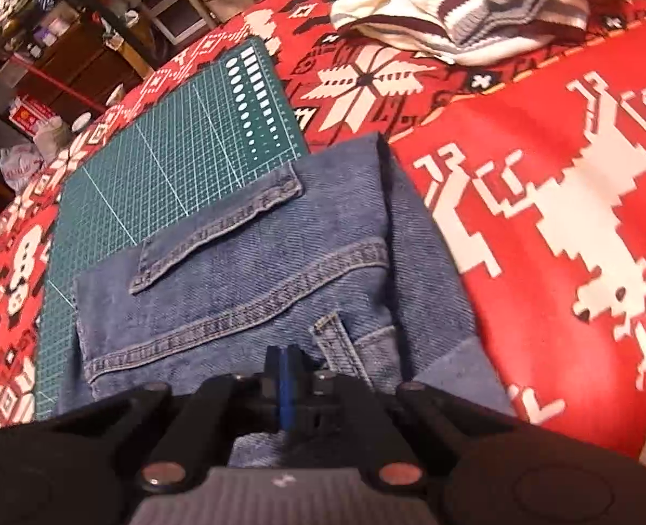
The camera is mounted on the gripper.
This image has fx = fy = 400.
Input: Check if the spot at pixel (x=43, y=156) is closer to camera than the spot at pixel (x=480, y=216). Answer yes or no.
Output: No.
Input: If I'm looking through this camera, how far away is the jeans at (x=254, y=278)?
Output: 18.7 centimeters.
